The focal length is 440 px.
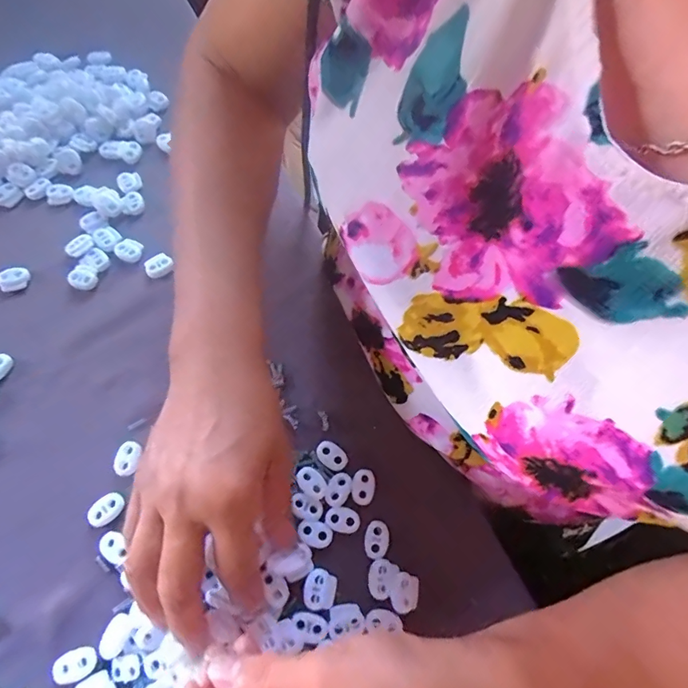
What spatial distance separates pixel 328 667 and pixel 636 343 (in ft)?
0.593

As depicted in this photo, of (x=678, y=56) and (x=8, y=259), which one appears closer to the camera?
(x=678, y=56)

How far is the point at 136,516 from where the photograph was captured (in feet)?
0.773

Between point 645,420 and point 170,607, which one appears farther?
point 170,607

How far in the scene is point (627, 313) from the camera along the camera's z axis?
0.149 meters

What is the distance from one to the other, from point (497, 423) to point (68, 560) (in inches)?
10.74

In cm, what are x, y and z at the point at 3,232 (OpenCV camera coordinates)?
(-28.0, -9.2, 36.5)

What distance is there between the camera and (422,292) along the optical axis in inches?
8.30

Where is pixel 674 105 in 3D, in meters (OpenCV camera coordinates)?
(0.097, -0.070, 0.131)

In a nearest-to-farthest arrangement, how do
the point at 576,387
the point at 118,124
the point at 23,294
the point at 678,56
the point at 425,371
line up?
the point at 678,56, the point at 576,387, the point at 425,371, the point at 23,294, the point at 118,124

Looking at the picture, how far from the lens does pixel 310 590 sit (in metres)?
0.274

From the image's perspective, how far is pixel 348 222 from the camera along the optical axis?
0.725ft

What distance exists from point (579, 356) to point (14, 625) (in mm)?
342

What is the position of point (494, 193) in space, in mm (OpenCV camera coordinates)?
(63, -63, 187)

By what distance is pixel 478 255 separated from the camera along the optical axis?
19.8 cm

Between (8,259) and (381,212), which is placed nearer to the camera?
(381,212)

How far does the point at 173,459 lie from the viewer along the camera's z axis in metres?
0.235

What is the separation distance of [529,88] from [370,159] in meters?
0.070

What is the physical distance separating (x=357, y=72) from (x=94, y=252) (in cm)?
26.6

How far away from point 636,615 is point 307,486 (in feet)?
0.645

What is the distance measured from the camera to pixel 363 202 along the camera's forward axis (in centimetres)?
21.3

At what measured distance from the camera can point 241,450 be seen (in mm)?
235

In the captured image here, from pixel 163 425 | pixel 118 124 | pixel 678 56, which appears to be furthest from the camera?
pixel 118 124
